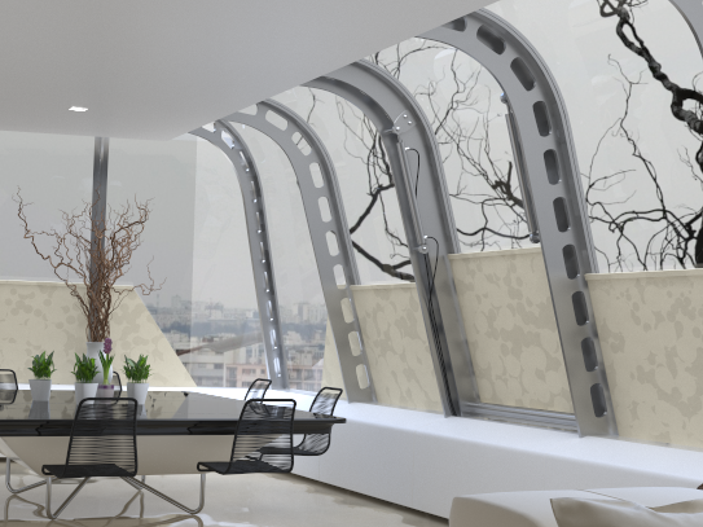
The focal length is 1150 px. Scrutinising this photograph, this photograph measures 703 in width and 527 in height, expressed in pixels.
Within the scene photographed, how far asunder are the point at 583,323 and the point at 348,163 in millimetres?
2951

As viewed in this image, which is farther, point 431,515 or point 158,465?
point 431,515

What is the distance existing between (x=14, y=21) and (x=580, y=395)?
3.97 metres

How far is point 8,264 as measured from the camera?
1087cm

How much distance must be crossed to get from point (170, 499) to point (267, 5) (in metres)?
3.89

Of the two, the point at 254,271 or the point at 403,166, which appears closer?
the point at 403,166

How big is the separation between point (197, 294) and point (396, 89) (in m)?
3.89

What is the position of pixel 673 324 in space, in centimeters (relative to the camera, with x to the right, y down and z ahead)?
(182, 35, 660)

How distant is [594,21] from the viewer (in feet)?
21.2

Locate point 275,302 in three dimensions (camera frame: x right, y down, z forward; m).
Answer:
(-0.77, 0.39, 11.46)

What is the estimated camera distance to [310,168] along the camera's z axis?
10155 millimetres

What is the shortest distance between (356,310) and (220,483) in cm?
189

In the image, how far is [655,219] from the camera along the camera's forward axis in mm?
6631

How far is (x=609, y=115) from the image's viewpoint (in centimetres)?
678

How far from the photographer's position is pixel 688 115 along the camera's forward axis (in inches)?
246

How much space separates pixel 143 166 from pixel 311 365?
8.20 feet

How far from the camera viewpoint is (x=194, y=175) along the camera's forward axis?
11.1 meters

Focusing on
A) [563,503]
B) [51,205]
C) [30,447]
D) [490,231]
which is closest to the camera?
[563,503]

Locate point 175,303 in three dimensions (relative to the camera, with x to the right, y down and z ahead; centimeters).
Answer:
(-175, 40, 1132)

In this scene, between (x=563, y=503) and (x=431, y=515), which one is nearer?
(x=563, y=503)

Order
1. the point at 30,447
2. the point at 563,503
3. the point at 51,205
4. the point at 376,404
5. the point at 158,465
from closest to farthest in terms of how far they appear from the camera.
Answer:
the point at 563,503 → the point at 30,447 → the point at 158,465 → the point at 376,404 → the point at 51,205

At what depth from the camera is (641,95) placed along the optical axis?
21.4 feet

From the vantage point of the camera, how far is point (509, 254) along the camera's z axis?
7773mm
